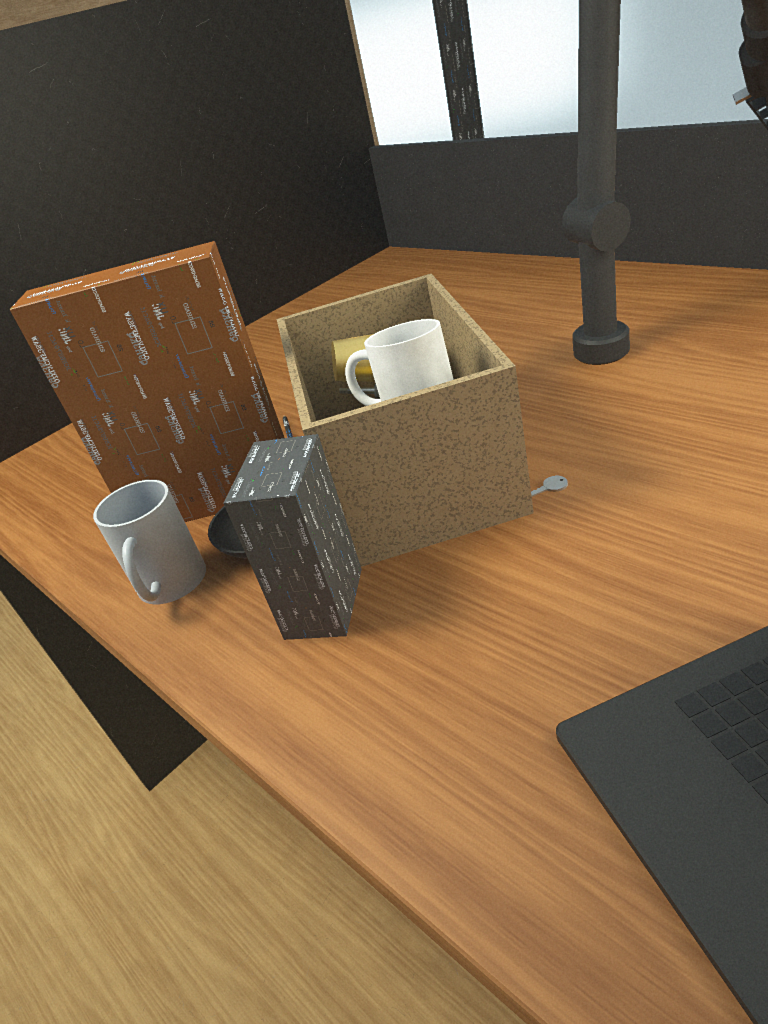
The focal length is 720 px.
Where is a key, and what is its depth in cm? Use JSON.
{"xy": [551, 485], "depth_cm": 77.0}
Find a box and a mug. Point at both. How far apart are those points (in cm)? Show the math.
Box: pixel (296, 536), depth: about 59.3 cm
Mug: pixel (151, 541), depth: about 71.7 cm
Gap in the image plane: about 16.1 cm
Depth gap = 71.7 - 59.3 = 12.4 cm
Distance = sqrt(gap in the image plane^2 + depth gap^2) = sqrt(16.1^2 + 12.4^2) = 20.3 cm
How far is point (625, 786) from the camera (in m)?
0.477
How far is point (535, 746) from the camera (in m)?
0.529
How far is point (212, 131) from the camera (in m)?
1.231
